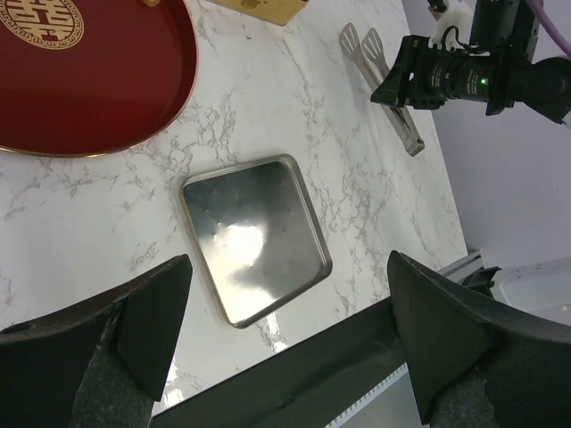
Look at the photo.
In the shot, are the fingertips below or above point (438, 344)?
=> Above.
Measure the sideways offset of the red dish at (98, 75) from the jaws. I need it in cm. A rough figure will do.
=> 20 cm left.
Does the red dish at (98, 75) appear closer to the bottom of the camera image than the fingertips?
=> No.
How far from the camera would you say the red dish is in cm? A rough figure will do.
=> ~36 cm.
